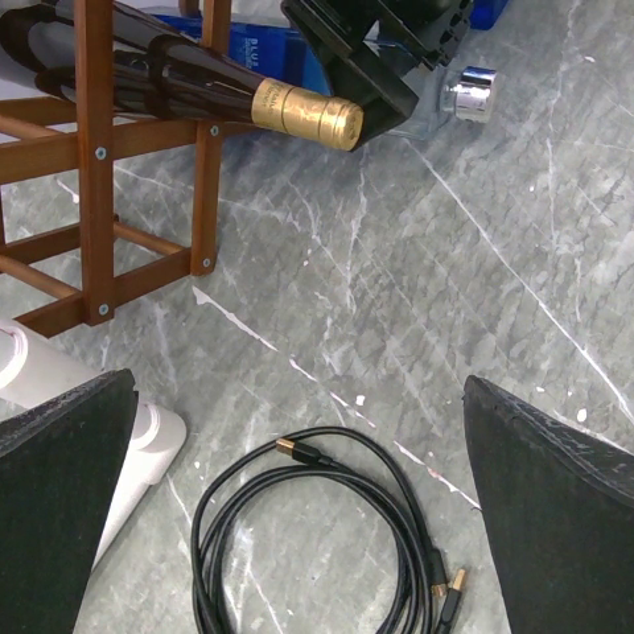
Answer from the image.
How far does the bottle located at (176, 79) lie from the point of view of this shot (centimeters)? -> 35.9 cm.
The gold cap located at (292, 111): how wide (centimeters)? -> 2.7 cm.
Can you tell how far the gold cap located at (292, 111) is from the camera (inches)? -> 13.3 in.
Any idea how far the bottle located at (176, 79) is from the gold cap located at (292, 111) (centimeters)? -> 8.3 cm.
